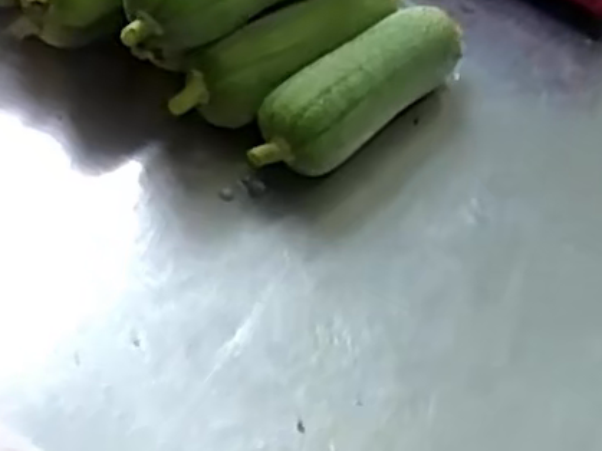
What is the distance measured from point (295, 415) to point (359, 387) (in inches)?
1.71

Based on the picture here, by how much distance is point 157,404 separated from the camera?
1.739 ft

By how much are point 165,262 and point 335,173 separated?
14.2cm

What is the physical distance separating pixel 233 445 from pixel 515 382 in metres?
0.172

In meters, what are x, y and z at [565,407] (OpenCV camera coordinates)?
(0.154, 0.107, 0.538)

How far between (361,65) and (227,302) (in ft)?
0.629

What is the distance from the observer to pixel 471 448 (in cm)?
52.2

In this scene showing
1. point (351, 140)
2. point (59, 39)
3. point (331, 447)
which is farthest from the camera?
point (59, 39)

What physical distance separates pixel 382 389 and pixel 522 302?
11.0 centimetres

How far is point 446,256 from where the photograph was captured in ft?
1.985

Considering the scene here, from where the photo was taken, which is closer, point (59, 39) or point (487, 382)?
point (487, 382)

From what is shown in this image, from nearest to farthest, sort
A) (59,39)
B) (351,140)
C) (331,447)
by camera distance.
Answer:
(331,447) < (351,140) < (59,39)

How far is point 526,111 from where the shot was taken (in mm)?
728

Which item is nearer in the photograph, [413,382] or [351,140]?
[413,382]

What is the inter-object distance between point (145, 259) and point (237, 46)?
16.5 centimetres

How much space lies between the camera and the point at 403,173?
0.677 metres

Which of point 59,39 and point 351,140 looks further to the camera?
point 59,39

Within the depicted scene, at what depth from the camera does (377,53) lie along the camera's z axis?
65.2 cm

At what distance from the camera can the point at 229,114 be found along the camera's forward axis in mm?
651

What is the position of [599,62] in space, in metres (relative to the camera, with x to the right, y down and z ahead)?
(0.244, -0.132, 0.766)

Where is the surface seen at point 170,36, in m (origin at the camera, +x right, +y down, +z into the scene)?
(-0.087, -0.125, 0.613)

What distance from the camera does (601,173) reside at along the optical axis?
0.668 m

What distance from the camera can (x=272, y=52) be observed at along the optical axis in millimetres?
655
